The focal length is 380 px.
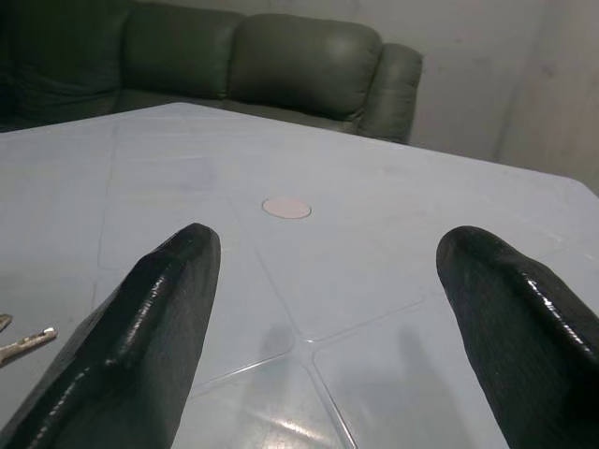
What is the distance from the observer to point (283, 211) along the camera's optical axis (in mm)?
365

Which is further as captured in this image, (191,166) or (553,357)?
(191,166)

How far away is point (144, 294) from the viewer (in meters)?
0.065

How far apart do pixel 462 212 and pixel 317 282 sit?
0.247 meters

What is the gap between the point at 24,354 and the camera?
18.0 centimetres

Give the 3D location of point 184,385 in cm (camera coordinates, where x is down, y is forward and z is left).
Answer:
(3.3, 7.5, 2.2)

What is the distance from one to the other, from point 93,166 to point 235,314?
285 millimetres

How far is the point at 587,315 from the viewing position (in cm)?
6.2

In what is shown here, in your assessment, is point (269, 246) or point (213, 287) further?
point (269, 246)

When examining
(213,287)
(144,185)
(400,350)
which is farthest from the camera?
(144,185)

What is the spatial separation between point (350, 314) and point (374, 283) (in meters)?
0.044

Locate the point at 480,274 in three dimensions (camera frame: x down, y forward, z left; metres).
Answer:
(0.012, 0.081, -0.039)

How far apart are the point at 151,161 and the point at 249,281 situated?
0.854 ft

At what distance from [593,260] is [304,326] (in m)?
0.304

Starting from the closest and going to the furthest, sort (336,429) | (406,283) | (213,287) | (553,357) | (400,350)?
1. (553,357)
2. (213,287)
3. (336,429)
4. (400,350)
5. (406,283)

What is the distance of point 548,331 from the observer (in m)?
0.062

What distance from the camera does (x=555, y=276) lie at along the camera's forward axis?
7.1 cm

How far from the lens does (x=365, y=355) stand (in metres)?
0.204

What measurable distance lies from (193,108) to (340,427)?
2.346 feet

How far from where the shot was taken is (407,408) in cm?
17.7

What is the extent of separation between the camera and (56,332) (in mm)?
192

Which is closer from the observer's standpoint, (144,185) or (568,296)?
(568,296)

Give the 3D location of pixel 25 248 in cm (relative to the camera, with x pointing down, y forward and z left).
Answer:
(1.9, 25.5, 18.0)
